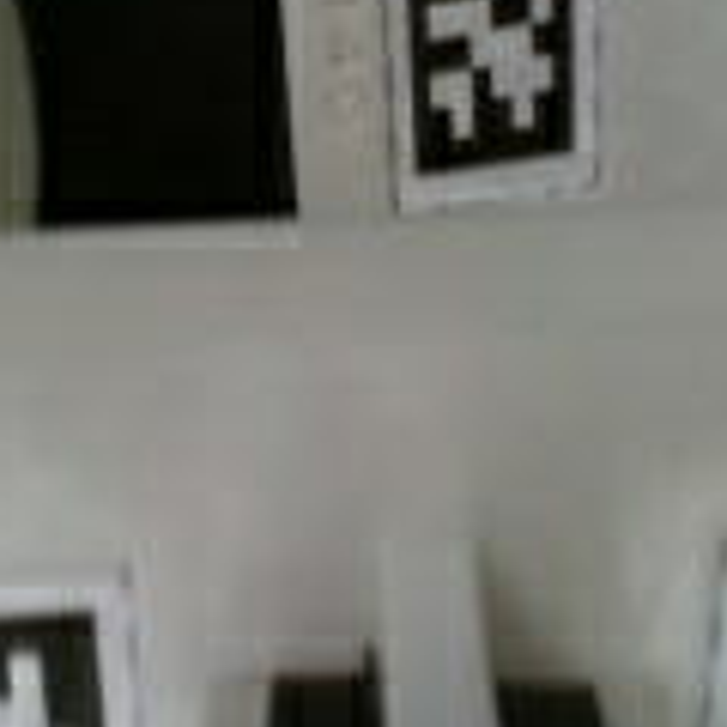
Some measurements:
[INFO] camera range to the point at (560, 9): 4 inches.
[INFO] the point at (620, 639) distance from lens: 3 inches.
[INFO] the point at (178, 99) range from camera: 5 inches.
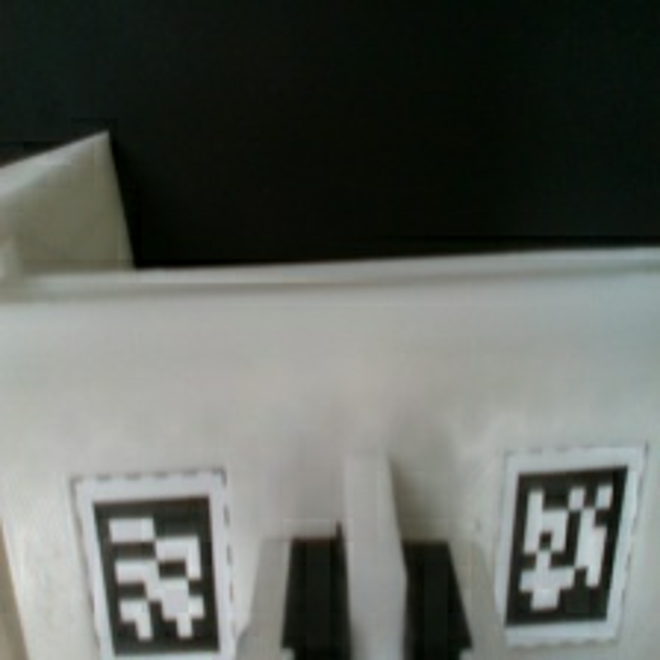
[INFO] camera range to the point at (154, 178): 5 inches.
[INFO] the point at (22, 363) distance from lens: 4 inches.
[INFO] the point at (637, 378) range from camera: 4 inches.
